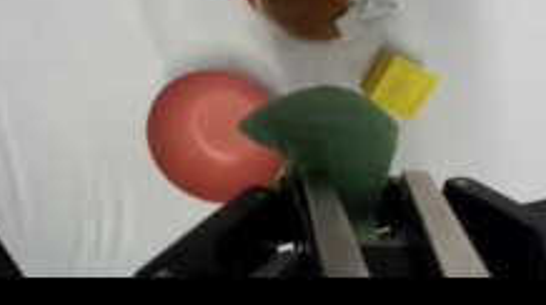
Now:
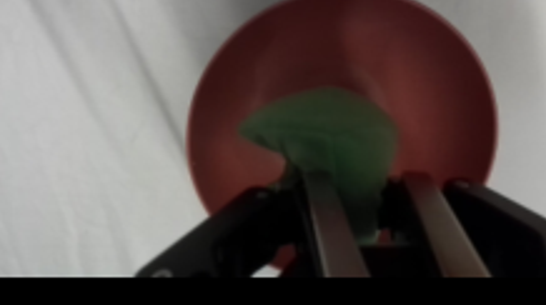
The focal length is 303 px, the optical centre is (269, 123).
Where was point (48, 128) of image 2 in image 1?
[79, 113]
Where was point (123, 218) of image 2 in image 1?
[117, 166]
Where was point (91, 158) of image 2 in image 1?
[101, 131]
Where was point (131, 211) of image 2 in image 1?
[122, 162]
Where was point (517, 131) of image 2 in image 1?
hidden
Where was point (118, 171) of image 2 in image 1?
[116, 139]
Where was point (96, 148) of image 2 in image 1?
[104, 126]
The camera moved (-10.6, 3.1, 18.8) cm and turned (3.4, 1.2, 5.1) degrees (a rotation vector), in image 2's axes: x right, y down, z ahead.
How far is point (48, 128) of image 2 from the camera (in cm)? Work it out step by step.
Match in image 1: (79, 113)
Lens distortion: small
Corrected for the turn = (79, 113) rotated by (-3.4, -1.2, -5.1) degrees = (70, 148)
Disparity in x = 70 − 48 = 22 px
Pixels from centre = 70 − 269 = -199 px
Depth = (focal length × move right − pixels from centre × move ahead) / disparity = (303 × (-10.6) − (-199) × 18.8) / 22 = (-3211.8 − (-3741.2)) / 22 = 529.4 / 22 = 24.1 cm
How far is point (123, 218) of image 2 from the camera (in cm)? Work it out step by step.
Match in image 1: (117, 166)
Lens distortion: small
Corrected for the turn = (117, 166) rotated by (-3.4, -1.2, -5.1) degrees = (112, 199)
Disparity in y = 199 − 218 = -19 px
Pixels from centre = 199 − 123 = 76 px
Depth = (focal length × move down − pixels from centre × move ahead) / disparity = (303 × 3.1 − 76 × 18.8) / (-19) = (939.3 − 1428.8) / (-19) = -489.5 / (-19) = 25.8 cm
